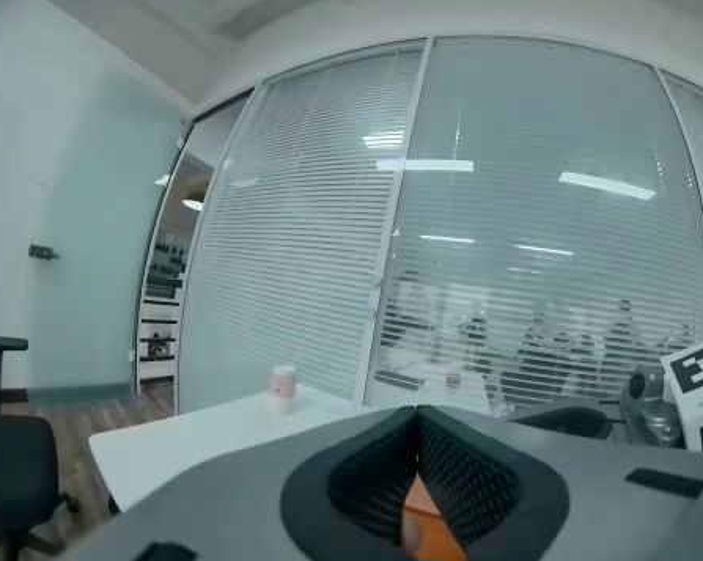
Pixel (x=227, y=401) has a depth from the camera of 95.6 centimeters.
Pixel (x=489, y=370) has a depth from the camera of 53.0 centimeters.
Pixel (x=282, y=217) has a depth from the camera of 96.7 centimeters.
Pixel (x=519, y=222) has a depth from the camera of 55.7 centimeters.
